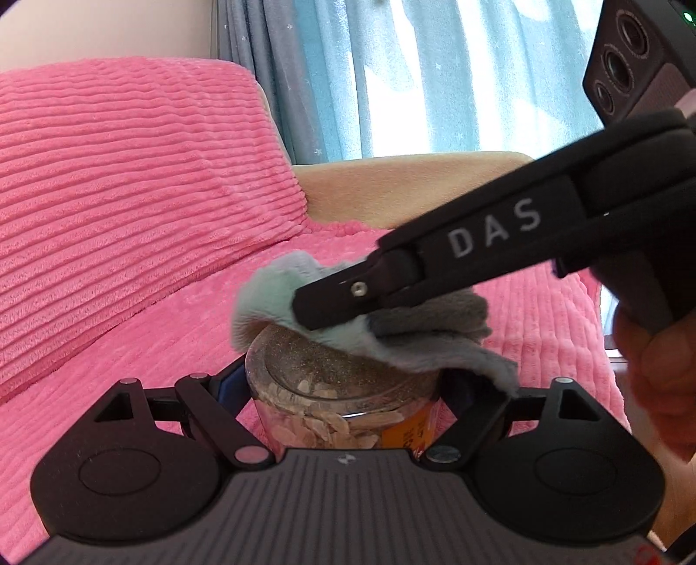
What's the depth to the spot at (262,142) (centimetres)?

Approximately 57.8 cm.

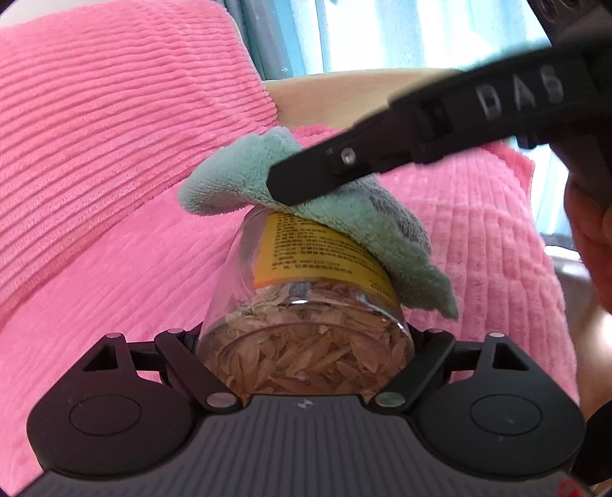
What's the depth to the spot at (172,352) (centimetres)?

Approximately 7.8 cm.

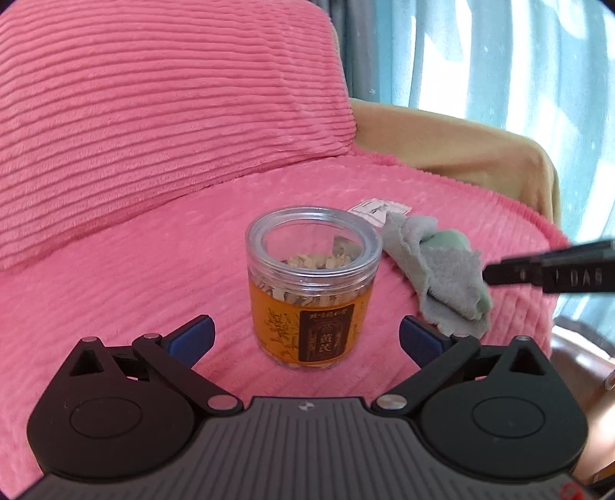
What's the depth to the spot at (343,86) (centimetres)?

Approximately 61.6 cm.

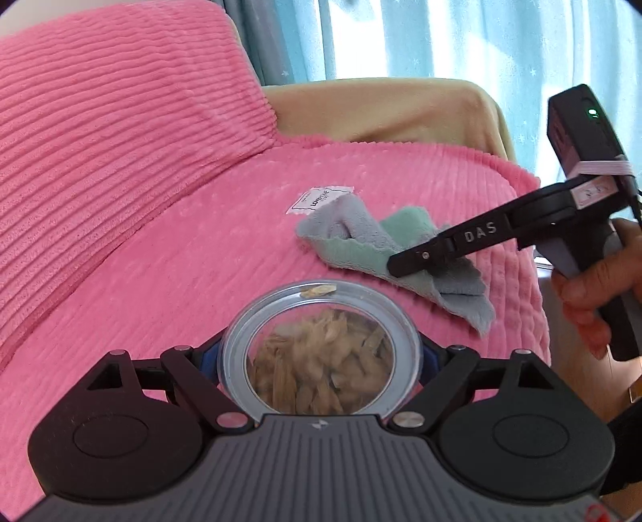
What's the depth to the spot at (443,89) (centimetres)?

Approximately 48.2 cm.

